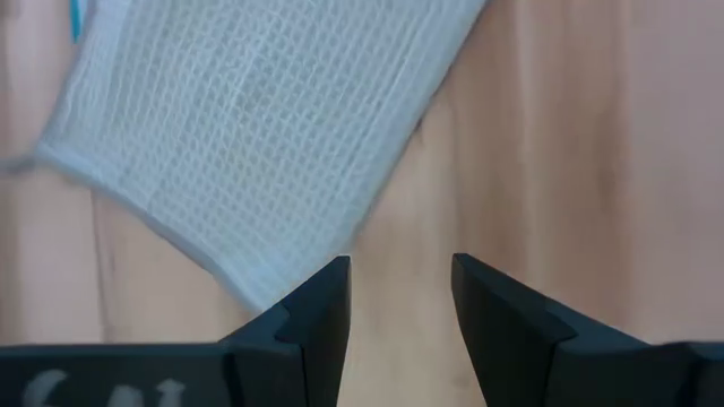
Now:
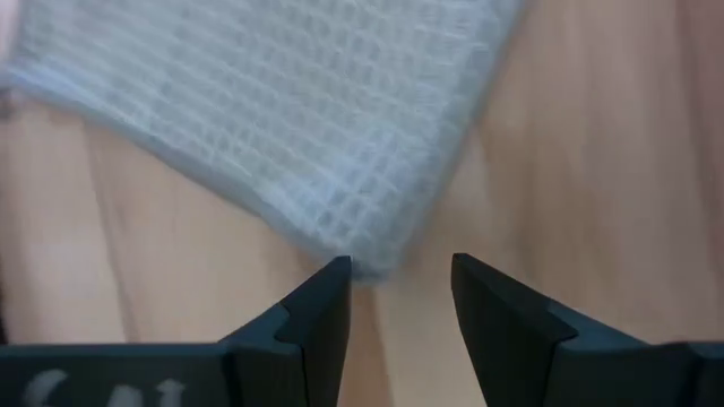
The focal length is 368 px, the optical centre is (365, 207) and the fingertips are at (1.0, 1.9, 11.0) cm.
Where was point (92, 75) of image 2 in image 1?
[108, 163]
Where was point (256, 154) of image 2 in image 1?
[220, 238]
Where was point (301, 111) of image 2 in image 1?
[253, 216]
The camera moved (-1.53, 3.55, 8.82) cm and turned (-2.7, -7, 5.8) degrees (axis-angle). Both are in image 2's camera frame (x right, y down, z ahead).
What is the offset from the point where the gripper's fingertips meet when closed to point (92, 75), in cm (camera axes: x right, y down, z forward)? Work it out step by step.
Same point in image 1: (108, 163)
Lens distortion: small
Without the rotation = (108, 163) rotated by (2.7, 7, -5.8) degrees = (165, 171)
Disparity in y = 171 - 75 = 96 px
Pixels from centre = 171 - 207 = -36 px
Depth = (focal length * move down - pixels from centre * move ahead) / disparity = (368 * 3.55 - (-36) * 8.82) / 96 = (1306.4 - (-317.52)) / 96 = 1623.92 / 96 = 16.9 cm
Right of the camera ≈ -12.7 cm
Down from the camera ≈ -6.2 cm
From the fingertips = (right, down, depth) - fingertips = (-12.7, -6.2, 16.9) - (1.0, 1.9, 11.0) = (-13.7, -8.1, 5.9) cm
Between the fingers? no
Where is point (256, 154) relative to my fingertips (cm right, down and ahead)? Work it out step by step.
Same point in image 1: (220, 238)
Lens distortion: small
Without the rotation = (220, 238) rotated by (2.7, 7, -5.8) degrees = (273, 231)
Disparity in y = 231 - 154 = 77 px
Pixels from centre = 231 - 207 = 24 px
Depth = (focal length * move down - pixels from centre * move ahead) / disparity = (368 * 3.55 - 24 * 8.82) / 77 = (1306.4 - 211.68) / 77 = 1094.72 / 77 = 14.2 cm
Right of the camera = (x - centre x) * depth / focal length = (256 - 365) * 14.2 / 368 = -4.2 cm
Down from the camera = (y - centre y) * depth / focal length = (154 - 207) * 14.2 / 368 = -2.0 cm
From the fingertips = (right, down, depth) - fingertips = (-4.2, -2.0, 14.2) - (1.0, 1.9, 11.0) = (-5.2, -3.9, 3.2) cm
Between the fingers? no
